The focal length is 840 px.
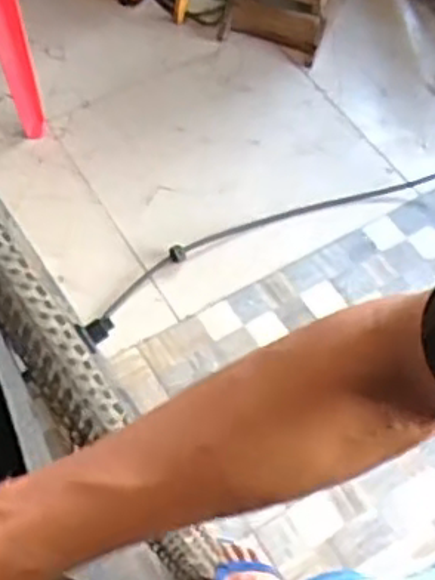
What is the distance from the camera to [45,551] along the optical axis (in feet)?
1.32

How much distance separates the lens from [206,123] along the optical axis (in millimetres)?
1829

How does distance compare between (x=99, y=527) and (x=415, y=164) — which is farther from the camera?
(x=415, y=164)

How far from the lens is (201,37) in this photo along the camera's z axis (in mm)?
1957

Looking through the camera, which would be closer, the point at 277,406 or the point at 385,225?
the point at 277,406

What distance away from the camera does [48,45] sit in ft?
6.25

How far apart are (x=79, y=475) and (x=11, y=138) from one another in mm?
1467

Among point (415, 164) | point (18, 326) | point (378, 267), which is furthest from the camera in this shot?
point (415, 164)

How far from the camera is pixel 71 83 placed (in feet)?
6.14

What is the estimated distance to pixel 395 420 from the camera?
438mm

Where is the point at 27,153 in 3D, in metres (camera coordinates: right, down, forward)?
(-0.408, -0.294, 1.763)

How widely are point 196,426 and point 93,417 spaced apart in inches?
17.48

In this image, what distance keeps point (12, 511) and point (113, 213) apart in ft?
4.34

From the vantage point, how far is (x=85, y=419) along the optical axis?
2.789 feet

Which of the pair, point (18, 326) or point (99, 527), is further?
point (18, 326)

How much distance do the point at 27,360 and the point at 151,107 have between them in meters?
1.11

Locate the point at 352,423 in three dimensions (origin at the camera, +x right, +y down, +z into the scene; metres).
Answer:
(0.067, 0.066, 0.426)

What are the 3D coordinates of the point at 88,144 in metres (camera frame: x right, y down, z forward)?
(-0.282, -0.318, 1.793)

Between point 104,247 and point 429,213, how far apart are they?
2.188 ft

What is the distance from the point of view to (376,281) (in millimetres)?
1647

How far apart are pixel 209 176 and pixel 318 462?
1.36 m

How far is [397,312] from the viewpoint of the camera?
419 mm

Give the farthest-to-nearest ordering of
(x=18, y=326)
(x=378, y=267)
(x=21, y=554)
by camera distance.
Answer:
(x=378, y=267), (x=18, y=326), (x=21, y=554)
